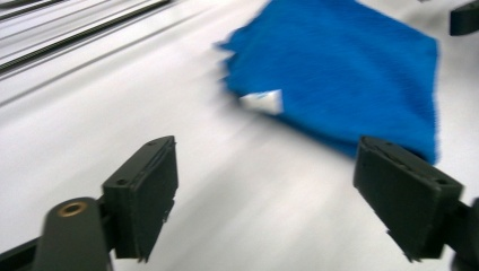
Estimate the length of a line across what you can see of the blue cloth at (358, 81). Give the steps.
Real span ~ 16.5 cm
Endpoints: (244, 27), (435, 117)
Span in pixels = sqrt((435 - 244)**2 + (117 - 27)**2) = 211 px
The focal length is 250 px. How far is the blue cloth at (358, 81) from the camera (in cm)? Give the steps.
Depth = focal length * real span / span in pixels = 250 * 16.5 / 211 = 19.5 cm
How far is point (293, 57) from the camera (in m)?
0.191
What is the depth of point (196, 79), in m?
0.185
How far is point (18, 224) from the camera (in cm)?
12.5
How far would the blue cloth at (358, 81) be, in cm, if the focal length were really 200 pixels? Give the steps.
Depth = focal length * real span / span in pixels = 200 * 16.5 / 211 = 15.6 cm
